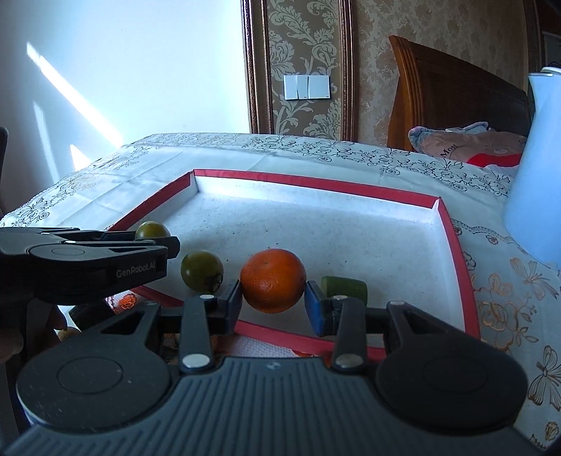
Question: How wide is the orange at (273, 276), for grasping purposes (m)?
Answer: roughly 0.036 m

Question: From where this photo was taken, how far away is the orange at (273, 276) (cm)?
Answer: roughly 13.4 cm

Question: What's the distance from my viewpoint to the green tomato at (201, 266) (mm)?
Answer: roughly 192 mm

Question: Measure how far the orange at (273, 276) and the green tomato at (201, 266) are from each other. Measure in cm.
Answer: roughly 8.0 cm

